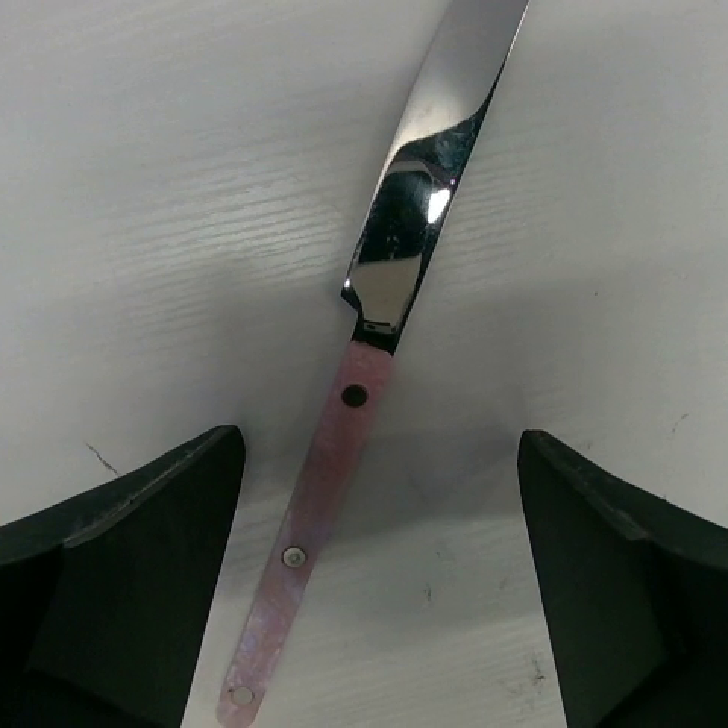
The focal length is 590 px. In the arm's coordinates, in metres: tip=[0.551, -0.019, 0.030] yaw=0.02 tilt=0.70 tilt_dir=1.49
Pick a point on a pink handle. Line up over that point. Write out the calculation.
Pink handle: pixel (314, 510)
Going straight down, the gripper lands at: (379, 439)
Error right in the image ≈ -0.017 m
Error up in the image ≈ -0.019 m
Image right, in the arm's axes = (cos(yaw), sin(yaw)) = (cos(0.02), sin(0.02)) = (1.000, 0.020)
Image up, in the arm's axes = (-sin(yaw), cos(yaw)) = (-0.020, 1.000)
Move = error right × image right + error up × image up = -0.017 × (1.000, 0.020) + (-0.019) × (-0.020, 1.000) = (-0.017, -0.019) m
Target = tip + move = (0.551, -0.019) + (-0.017, -0.019) = (0.534, -0.038) m
Length of the move = √((-0.017)² + (-0.019)²) = 0.025 m
Lined up before the move (within 0.02 m)? 0.025 ≥ 0.02, so no
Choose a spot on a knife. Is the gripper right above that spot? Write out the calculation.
Knife: pixel (405, 258)
Going straight down, the gripper lands at: (379, 439)
Error right in the image ≈ 0.006 m
Error up in the image ≈ 0.045 m
Image right, in the arm's axes = (cos(yaw), sin(yaw)) = (cos(0.02), sin(0.02)) = (1.000, 0.020)
Image up, in the arm's axes = (-sin(yaw), cos(yaw)) = (-0.020, 1.000)
Move = error right × image right + error up × image up = 0.006 × (1.000, 0.020) + 0.045 × (-0.020, 1.000) = (0.005, 0.045) m
Target = tip + move = (0.551, -0.019) + (0.005, 0.045) = (0.556, 0.026) m
Length of the move = √(0.005² + 0.045²) = 0.045 m
Lined up (within 0.02 m)? 0.045 ≥ 0.02, so no
